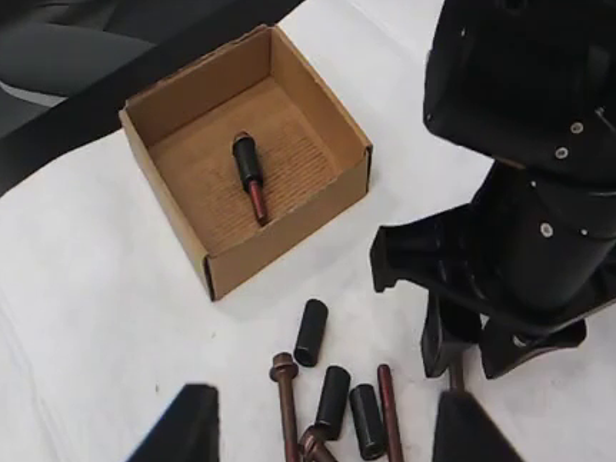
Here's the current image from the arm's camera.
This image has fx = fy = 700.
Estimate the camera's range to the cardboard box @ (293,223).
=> 45.5 cm
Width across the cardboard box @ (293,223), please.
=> 14.3 cm
